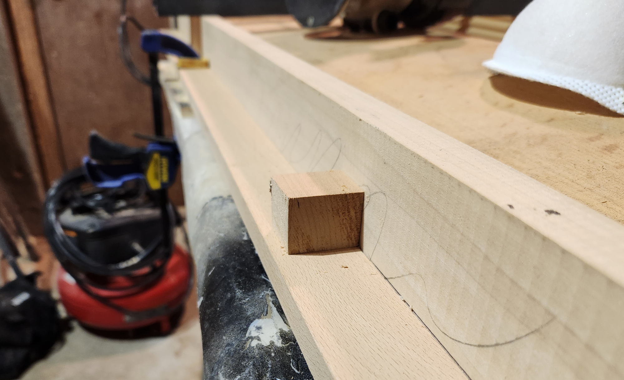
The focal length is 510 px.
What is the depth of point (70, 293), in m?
0.842
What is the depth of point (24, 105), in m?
0.985
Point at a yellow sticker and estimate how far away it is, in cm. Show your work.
Location: (154, 172)
Edges: (153, 189), (155, 153)
Apparent size = √((155 - 153)² + (189 - 153)²) = 36 px
Actual size ≈ 5.3 cm
Depth = focal length · actual size / apparent size = 510 · 5.3 / 36 = 75.1 cm
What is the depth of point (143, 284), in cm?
86.1
